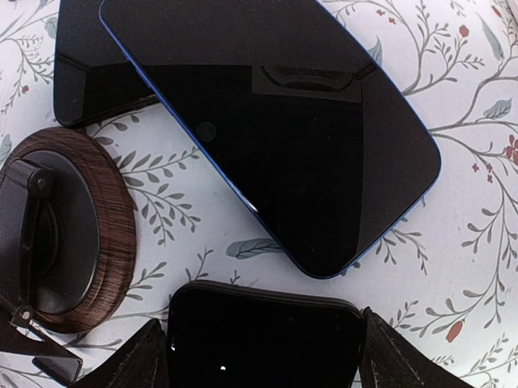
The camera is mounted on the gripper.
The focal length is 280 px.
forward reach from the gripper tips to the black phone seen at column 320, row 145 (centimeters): 2.4
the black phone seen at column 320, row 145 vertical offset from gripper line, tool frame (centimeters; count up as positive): +6.3
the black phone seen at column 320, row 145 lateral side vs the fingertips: right
